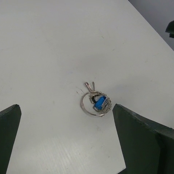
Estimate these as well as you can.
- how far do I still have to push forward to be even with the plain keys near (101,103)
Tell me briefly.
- About 17.6 cm, forward only.
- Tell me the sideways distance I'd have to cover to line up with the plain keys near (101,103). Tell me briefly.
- About 9.2 cm right.
